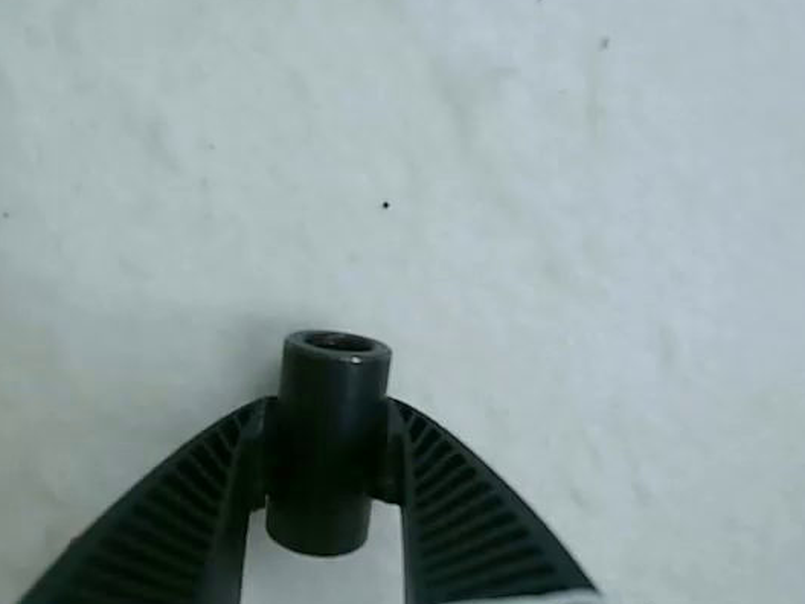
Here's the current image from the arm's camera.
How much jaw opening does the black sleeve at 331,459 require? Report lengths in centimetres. Approx. 1.8cm.
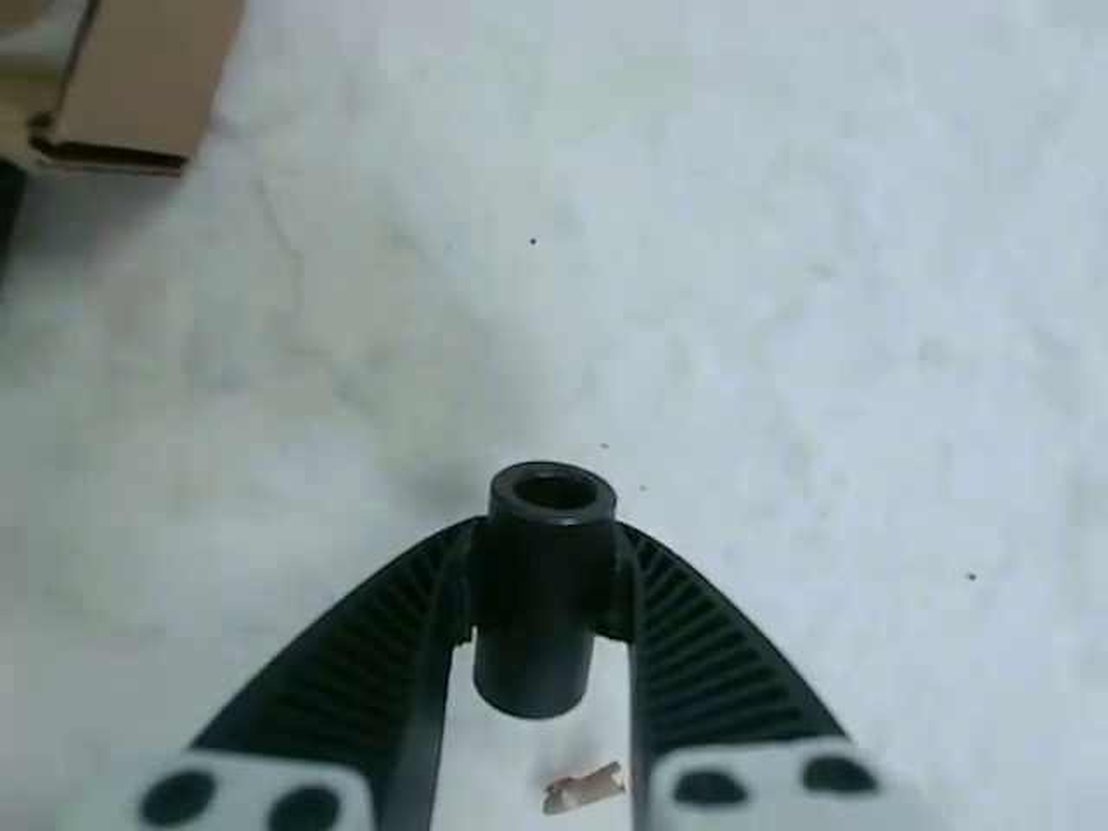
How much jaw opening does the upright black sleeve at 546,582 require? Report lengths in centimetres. Approx. 2.2cm.
